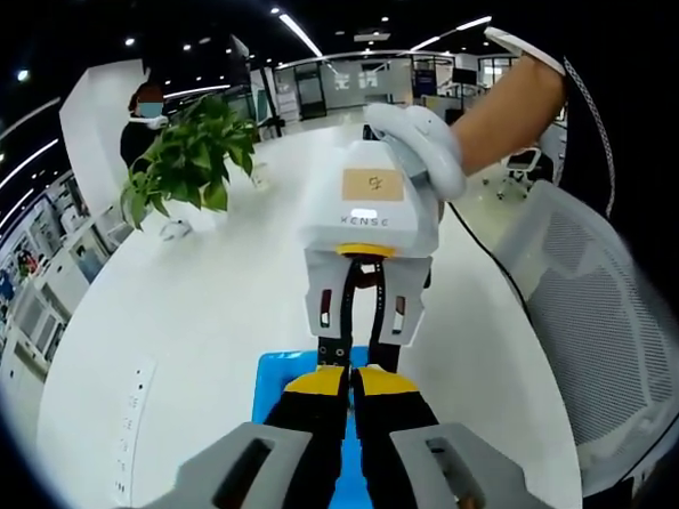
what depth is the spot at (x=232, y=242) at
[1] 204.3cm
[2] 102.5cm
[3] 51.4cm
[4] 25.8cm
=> [3]
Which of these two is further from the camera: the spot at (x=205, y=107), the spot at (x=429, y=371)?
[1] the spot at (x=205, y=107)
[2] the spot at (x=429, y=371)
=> [1]
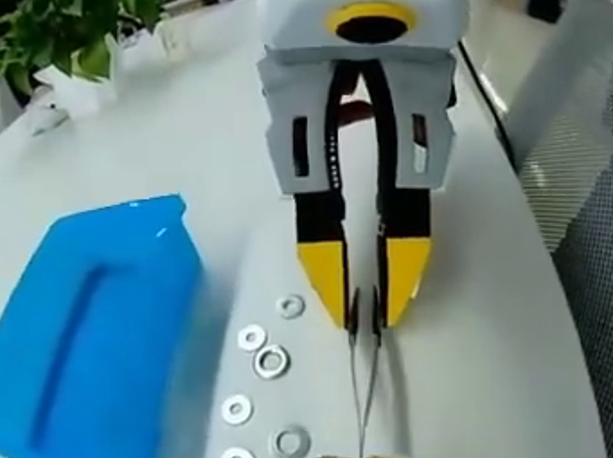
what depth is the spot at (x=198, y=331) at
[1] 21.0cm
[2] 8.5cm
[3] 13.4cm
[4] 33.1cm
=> [1]
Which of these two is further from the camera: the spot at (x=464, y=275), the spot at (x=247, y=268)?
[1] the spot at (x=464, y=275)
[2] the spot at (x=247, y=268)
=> [2]
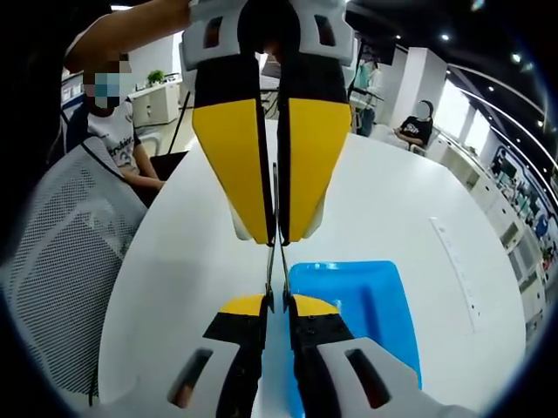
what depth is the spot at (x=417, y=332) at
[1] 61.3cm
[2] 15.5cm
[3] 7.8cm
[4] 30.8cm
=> [2]
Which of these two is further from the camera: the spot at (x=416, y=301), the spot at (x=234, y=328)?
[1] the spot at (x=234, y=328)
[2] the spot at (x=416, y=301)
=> [2]
